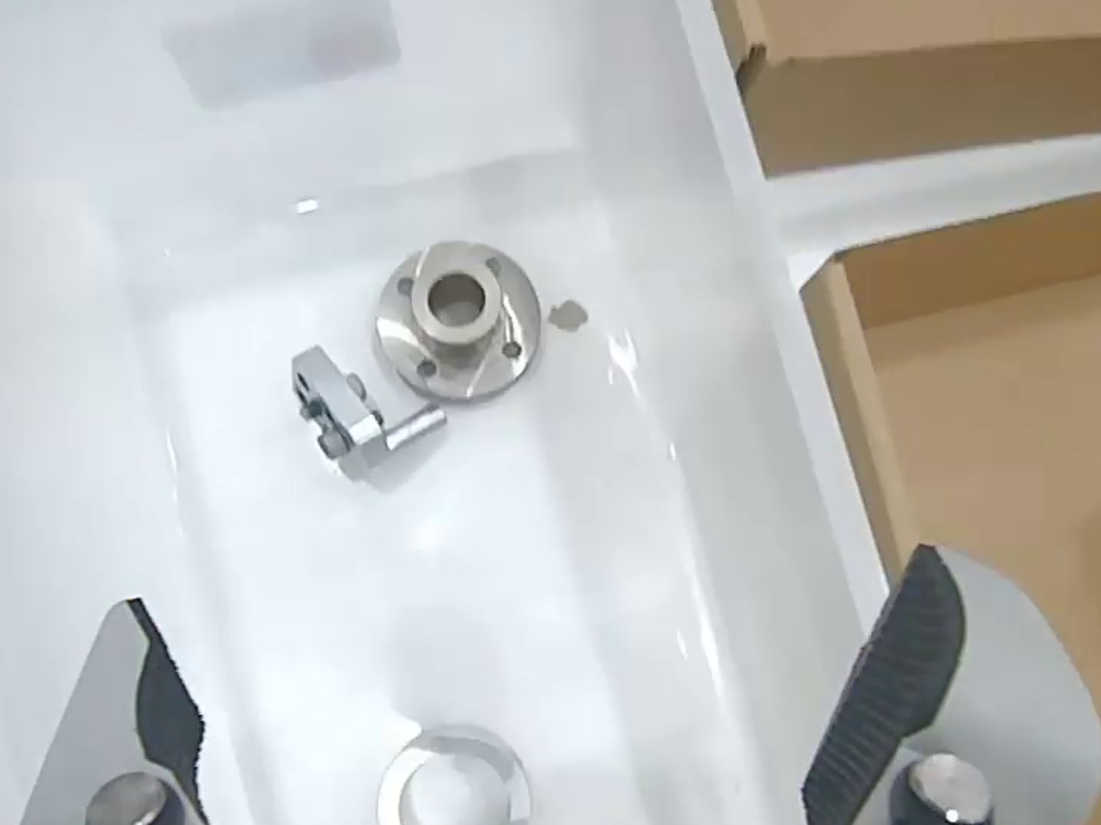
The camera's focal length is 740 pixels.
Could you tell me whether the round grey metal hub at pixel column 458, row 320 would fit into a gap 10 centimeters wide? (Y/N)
Y
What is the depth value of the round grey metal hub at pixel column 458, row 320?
25.4 centimeters
